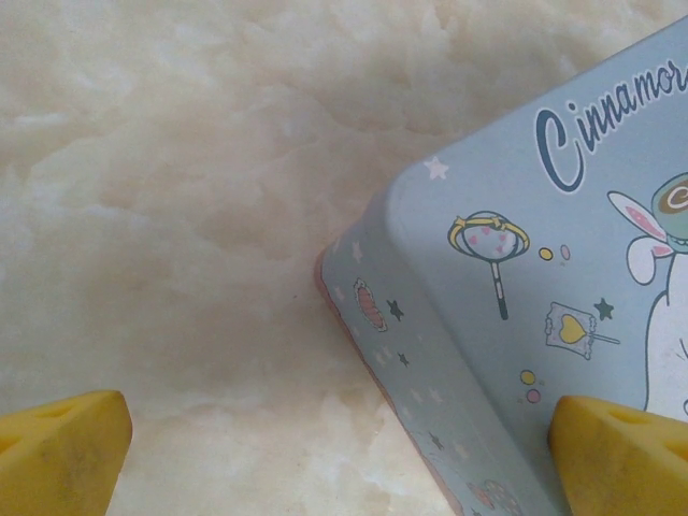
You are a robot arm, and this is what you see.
Question: Estimate the camera's range to the tin located at (538, 269). Tell me briefly.
Answer: 0.102 m, roughly.

Question: Guess how far the surface at (543, 194) is from the lens. Answer in a sentence.
Answer: It's 0.107 m away.

Question: What's the as-the-crow-flies distance from the surface at (196, 460) to the tin located at (538, 269)? Tell me briefly.
Answer: About 0.120 m.

Question: Has the surface at (80, 210) got more than 0.25 m of space between it and the camera?
Answer: nope

Question: Check whether the surface at (196, 460) lies at a greater depth than the surface at (291, 283).
Answer: nope

Question: Straight-line distance, the surface at (546, 398) to the surface at (571, 370)? Answer in a sentence.
Answer: It's about 0.010 m.

Question: The surface at (571, 370) is how far from the camera? Answer in a sentence.
Answer: The surface at (571, 370) sits about 0.100 m away.

